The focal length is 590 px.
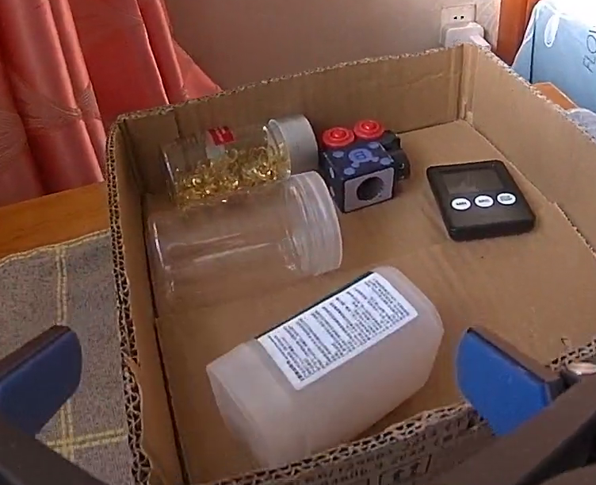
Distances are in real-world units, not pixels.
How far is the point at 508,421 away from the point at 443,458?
0.343 ft

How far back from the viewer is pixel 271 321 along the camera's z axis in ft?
0.980

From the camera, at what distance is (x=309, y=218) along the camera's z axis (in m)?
0.294

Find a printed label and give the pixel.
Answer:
(328,359)

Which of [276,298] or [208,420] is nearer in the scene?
[208,420]

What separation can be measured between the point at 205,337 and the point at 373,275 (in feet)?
0.333

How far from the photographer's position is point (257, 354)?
209 mm

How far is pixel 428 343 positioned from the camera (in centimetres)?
21.8

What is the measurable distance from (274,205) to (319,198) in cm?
3.6

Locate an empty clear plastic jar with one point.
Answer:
[245,236]

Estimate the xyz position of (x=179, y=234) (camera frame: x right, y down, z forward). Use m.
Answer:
(-0.061, -0.004, 0.301)

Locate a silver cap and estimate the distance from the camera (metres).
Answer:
(295,144), 0.356 metres

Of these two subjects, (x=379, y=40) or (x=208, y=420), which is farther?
(x=379, y=40)

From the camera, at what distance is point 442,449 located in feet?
0.657

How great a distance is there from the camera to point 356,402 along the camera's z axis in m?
0.204

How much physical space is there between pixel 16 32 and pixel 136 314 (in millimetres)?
295

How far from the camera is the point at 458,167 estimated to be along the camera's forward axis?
1.197ft

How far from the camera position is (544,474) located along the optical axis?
0.221 feet

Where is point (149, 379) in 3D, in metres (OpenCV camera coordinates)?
(-0.059, 0.056, 0.230)

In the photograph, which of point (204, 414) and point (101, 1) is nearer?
point (204, 414)
